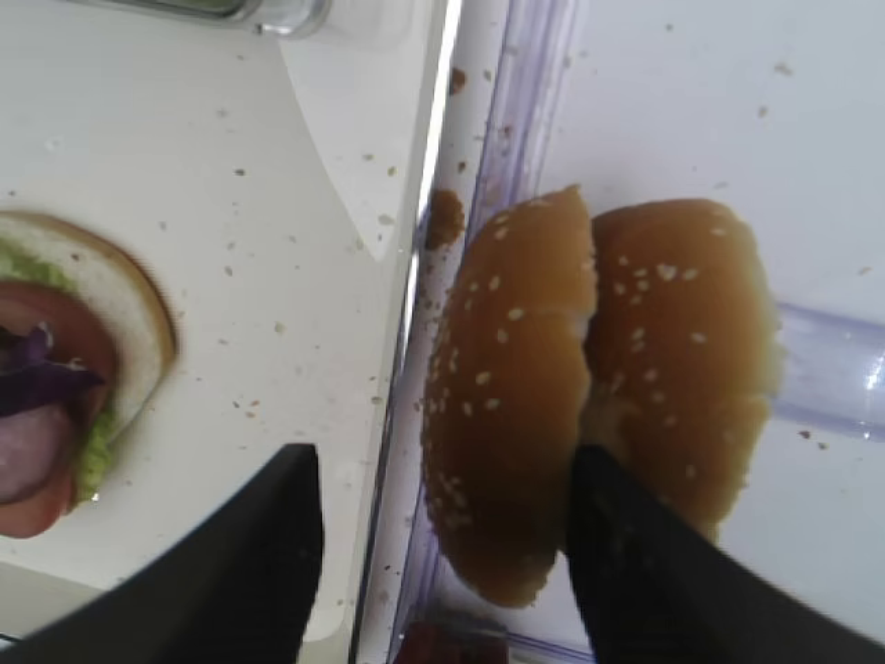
Query: Estimate the sideways and vertical offset of the bun at pixel 508,379 from the gripper's line of sight.
(A) right by 1 centimetre and up by 2 centimetres
(B) right by 1 centimetre and down by 2 centimetres
Result: A
